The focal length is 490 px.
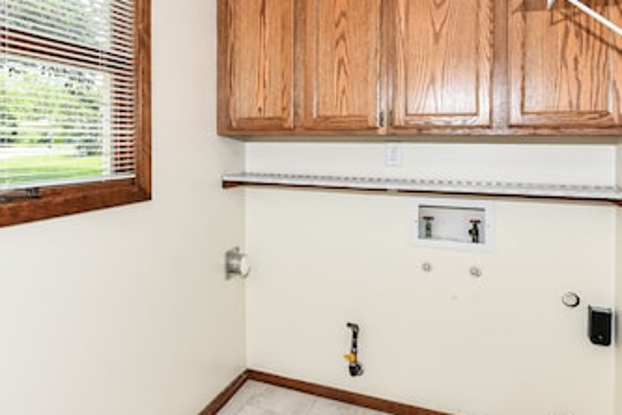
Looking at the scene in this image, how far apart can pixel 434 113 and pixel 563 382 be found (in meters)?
1.40

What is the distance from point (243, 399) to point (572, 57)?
237cm

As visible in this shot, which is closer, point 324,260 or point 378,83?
point 378,83

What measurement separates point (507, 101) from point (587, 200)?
538 millimetres

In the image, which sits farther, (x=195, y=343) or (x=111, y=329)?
(x=195, y=343)

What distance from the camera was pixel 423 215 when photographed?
269 centimetres

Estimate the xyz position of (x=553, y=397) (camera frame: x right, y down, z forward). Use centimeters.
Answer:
(111, 87, 260)

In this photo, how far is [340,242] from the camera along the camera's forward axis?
2.82 m

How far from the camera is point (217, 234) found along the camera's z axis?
2677 mm

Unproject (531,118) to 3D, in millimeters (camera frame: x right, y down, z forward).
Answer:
(922, -394, 2201)

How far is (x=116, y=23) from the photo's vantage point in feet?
5.96

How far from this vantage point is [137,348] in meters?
2.07

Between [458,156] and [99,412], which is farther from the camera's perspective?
[458,156]

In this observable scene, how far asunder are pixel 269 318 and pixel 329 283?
0.45 meters

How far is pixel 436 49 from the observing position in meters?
2.24

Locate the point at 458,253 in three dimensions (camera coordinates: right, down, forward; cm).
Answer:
(72, 21, 264)

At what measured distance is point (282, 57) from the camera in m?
2.43

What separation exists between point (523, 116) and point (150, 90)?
162 centimetres

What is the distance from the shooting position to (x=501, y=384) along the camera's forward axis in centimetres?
265

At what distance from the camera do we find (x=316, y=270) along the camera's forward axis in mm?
2887

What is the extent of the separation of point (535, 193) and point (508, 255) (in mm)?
369

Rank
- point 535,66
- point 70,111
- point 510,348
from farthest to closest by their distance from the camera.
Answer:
point 510,348 → point 535,66 → point 70,111

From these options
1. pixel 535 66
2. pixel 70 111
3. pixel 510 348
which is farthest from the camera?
pixel 510 348
